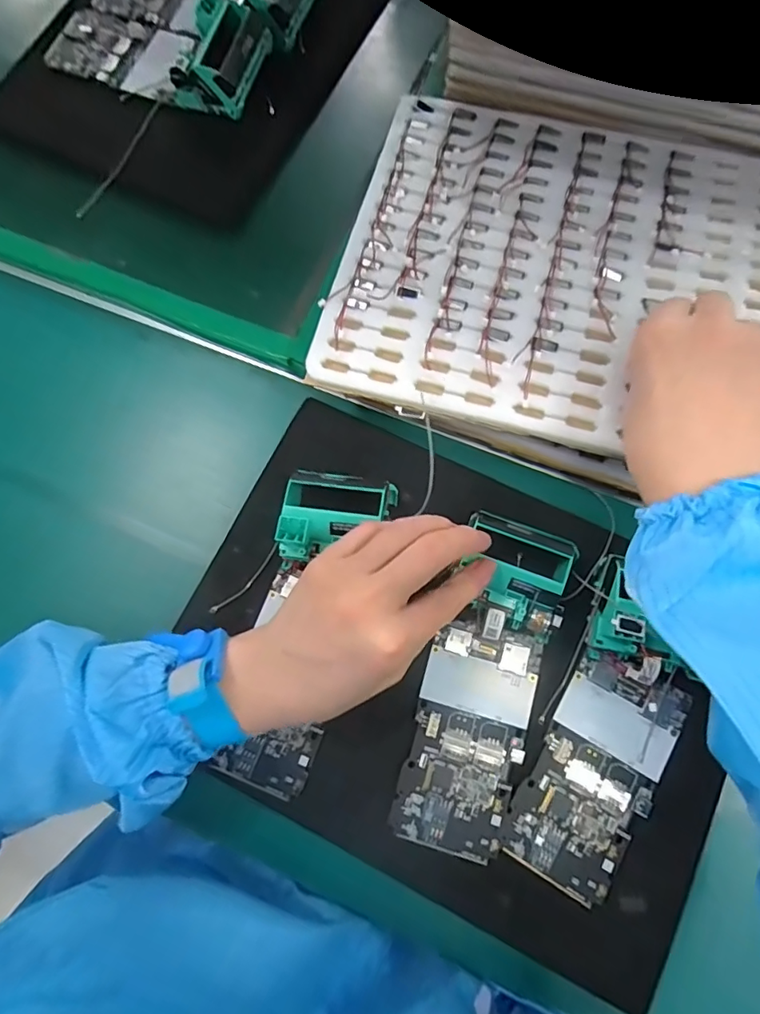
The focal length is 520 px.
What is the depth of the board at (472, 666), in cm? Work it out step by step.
Endpoints: (523, 524), (436, 851)
Physical size ≈ 20.5 cm
Size in pixels = √((523 − 436)² + (851 − 524)²) = 338 px
Distance from the camera = focal length × physical size / size in pixels = 520 × 20.5 / 338 = 31.5 cm
